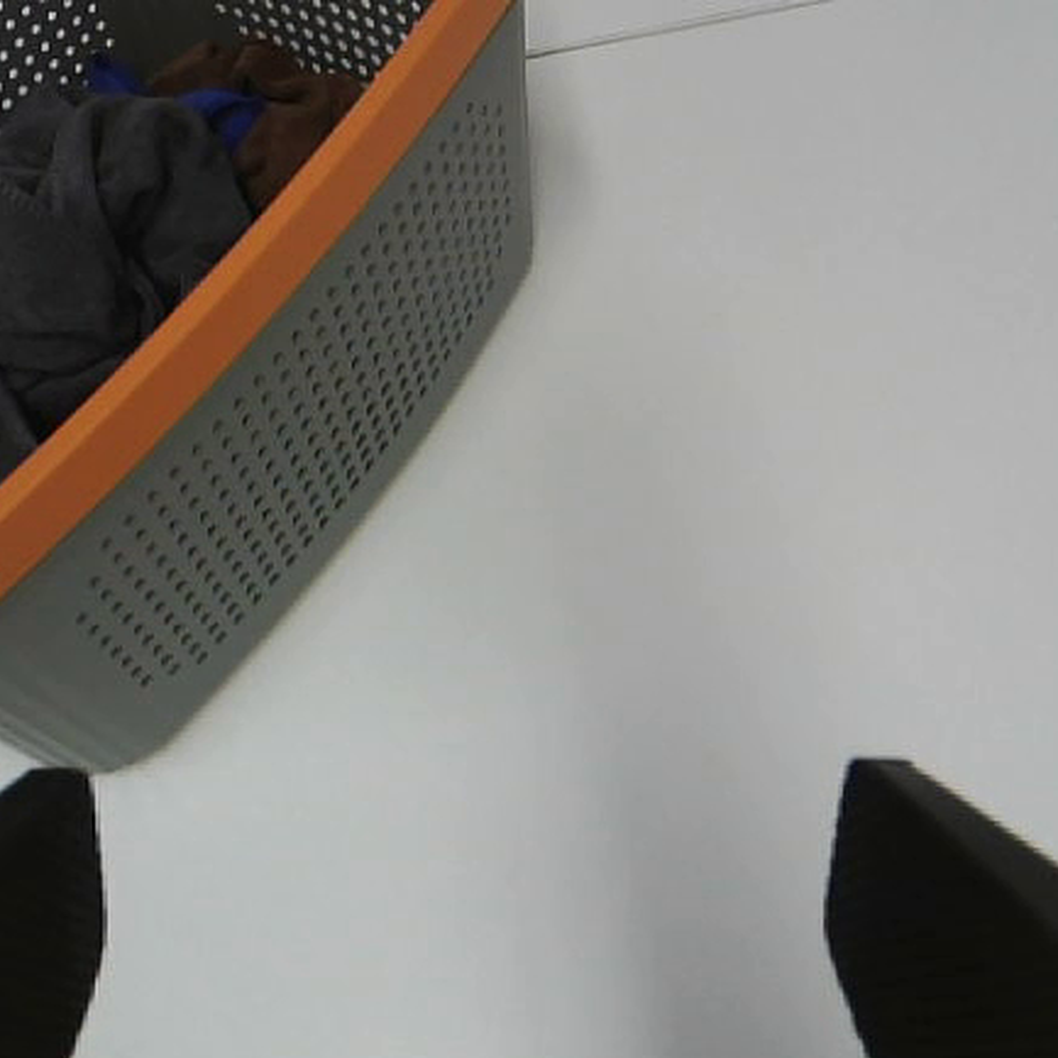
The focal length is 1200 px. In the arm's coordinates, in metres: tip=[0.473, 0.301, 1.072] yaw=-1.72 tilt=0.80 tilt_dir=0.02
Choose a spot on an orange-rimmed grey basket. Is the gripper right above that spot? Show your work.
Orange-rimmed grey basket: pixel (72, 621)
Going straight down, the gripper lands at: (595, 1013)
Offset right in the image: about -0.155 m
Offset up in the image: about 0.108 m
Image right, in the arm's axes = (cos(yaw), sin(yaw)) = (cos(-1.72), sin(-1.72)) = (-0.149, -0.989)
Image up, in the arm's axes = (-sin(yaw), cos(yaw)) = (0.989, -0.149)
Move = offset right * image right + offset up * image up = -0.155 * (-0.149, -0.989) + 0.108 * (0.989, -0.149) = (0.130, 0.137) m
Target = tip + move = (0.473, 0.301) + (0.130, 0.137) = (0.603, 0.438) m
Distance to move = sqrt(0.130^2 + 0.137^2) = 0.189 m
Lined up (within 0.02 m)? 0.189 >= 0.02, so no
